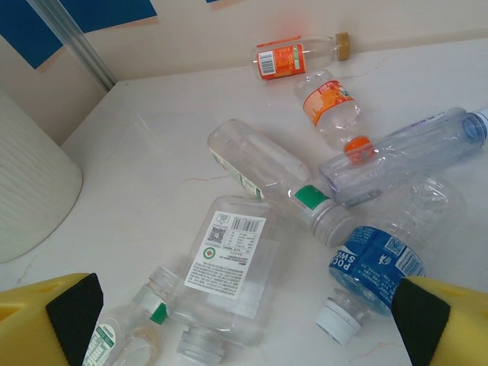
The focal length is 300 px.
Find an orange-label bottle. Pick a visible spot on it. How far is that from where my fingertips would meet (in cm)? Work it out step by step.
Where the fingertips would meet: at (246, 290), depth ≈ 9.4 cm
Orange-label bottle: at (331, 94), depth ≈ 37.8 cm
Ahead = object depth - fingertip depth = 37.8 - 9.4 = 28.4 cm
Right of the fingertips ≈ 11.1 cm
Down from the fingertips ≈ -14.5 cm
Straight-line distance = √(ahead² + right² + down²) = √(28.4² + 11.1² + (-14.5)²) = 33.8 cm
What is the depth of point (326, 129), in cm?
37.6
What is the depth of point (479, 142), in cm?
29.4
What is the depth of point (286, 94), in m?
0.500
